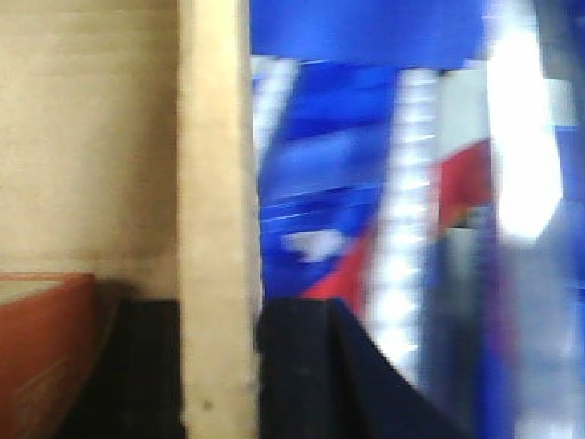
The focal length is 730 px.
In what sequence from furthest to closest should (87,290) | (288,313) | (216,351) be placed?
1. (87,290)
2. (288,313)
3. (216,351)

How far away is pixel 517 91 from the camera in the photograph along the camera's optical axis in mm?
692

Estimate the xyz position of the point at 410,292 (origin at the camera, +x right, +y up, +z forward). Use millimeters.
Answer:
(77, -48, 504)

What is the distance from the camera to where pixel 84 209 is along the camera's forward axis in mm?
255

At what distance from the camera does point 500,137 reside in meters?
0.643

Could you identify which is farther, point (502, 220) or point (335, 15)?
point (335, 15)

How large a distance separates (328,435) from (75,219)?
188 millimetres

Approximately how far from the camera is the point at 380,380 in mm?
94

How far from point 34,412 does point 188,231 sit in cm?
13.0

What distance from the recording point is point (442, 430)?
0.277 feet

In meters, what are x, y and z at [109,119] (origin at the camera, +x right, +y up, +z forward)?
(-0.065, 0.035, 0.255)

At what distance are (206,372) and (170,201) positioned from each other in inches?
6.96

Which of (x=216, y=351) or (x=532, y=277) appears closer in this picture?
(x=216, y=351)

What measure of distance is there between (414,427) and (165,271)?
0.181 meters

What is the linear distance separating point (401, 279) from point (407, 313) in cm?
3.4

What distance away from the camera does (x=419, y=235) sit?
0.558 meters

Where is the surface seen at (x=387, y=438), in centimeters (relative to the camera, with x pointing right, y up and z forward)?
(1.0, -2.3, 8.1)

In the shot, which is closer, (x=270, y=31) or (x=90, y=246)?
(x=90, y=246)

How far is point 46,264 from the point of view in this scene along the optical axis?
253 millimetres

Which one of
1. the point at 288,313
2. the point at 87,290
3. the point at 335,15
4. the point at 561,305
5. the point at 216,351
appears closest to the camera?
the point at 216,351

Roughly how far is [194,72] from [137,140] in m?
0.174

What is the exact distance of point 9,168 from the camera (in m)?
0.256

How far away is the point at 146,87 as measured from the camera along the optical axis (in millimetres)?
255
